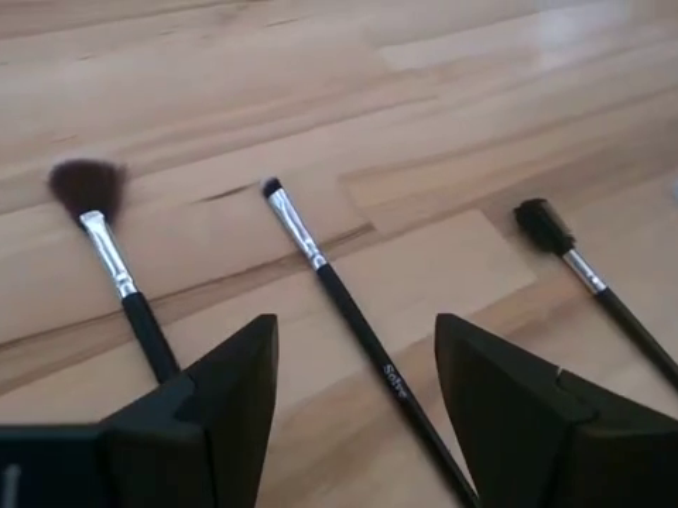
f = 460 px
Up/down to aim the gripper at the fan brush at (88, 191) (camera frame) - Up.
axial distance tip to the fan brush at (88, 191) - 90 mm.
end effector tip to the black-tipped brush at (575, 261) distance - 142 mm.
TCP lateral offset to the fan brush at (88, 191) - Left: 105 mm.
